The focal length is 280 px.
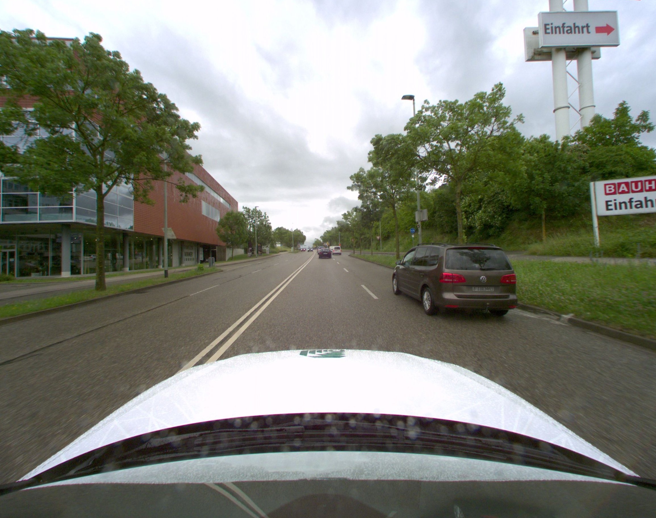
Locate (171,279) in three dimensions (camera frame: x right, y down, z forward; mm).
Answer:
(-8845, 1129, 15327)

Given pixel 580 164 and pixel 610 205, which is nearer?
pixel 610 205

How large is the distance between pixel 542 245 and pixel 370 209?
18.1 metres

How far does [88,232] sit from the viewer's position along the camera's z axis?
84.7ft

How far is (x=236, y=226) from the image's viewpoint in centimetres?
4631

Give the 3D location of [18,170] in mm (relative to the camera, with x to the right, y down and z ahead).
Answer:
(-9628, -2711, 8099)

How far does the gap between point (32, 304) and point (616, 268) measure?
1683 centimetres

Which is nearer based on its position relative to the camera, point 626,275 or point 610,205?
point 626,275

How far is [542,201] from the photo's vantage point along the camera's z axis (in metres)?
19.8

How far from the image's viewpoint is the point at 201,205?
47926 mm

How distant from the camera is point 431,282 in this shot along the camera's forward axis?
6063 millimetres

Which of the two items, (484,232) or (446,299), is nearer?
(446,299)

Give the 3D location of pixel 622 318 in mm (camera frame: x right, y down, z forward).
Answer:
(5013, 987, 4935)

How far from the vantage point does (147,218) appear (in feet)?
97.6

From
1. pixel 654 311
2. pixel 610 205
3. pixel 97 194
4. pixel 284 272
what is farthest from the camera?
pixel 284 272

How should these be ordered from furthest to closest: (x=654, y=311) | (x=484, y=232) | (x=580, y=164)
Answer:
(x=484, y=232) → (x=580, y=164) → (x=654, y=311)

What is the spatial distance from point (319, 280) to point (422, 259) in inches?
260

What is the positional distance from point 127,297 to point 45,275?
20188 millimetres

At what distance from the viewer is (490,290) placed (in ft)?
16.8

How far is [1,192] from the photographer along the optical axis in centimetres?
1873

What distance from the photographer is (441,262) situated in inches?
258

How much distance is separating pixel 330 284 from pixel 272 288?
2356 mm

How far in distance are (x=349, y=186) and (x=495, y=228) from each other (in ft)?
46.5
